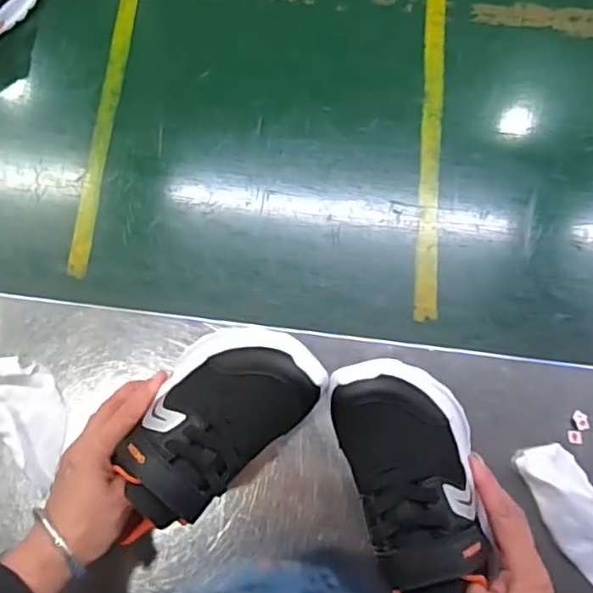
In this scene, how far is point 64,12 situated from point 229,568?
600mm

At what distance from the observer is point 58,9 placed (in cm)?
63.7

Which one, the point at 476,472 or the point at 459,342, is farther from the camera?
the point at 459,342

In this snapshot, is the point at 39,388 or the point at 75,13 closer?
the point at 39,388

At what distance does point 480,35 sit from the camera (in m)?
0.64

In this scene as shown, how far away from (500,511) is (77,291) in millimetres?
413

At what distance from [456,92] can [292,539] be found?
0.47 metres

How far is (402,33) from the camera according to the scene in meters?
0.64

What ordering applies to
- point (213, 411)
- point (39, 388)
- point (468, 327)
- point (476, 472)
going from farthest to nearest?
point (468, 327) > point (39, 388) > point (476, 472) > point (213, 411)

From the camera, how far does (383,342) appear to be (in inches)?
21.94

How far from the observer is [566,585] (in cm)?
52.5

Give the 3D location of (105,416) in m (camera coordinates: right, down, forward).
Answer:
(-0.142, 0.087, 0.442)

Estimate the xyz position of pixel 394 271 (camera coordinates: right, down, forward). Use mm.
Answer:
(94, -27, 596)

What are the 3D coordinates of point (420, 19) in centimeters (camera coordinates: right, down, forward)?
(13.5, -30.6, 64.2)

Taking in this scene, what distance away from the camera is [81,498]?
16.07 inches

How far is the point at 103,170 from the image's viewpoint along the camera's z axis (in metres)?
0.60

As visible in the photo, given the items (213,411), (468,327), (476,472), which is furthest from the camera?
(468,327)

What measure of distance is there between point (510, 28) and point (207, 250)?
1.347 ft

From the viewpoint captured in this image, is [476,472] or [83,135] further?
[83,135]

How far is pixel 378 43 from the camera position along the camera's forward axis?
0.64 meters

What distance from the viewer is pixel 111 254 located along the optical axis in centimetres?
59.0

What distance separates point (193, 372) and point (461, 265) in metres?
0.30

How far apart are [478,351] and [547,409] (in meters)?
0.07
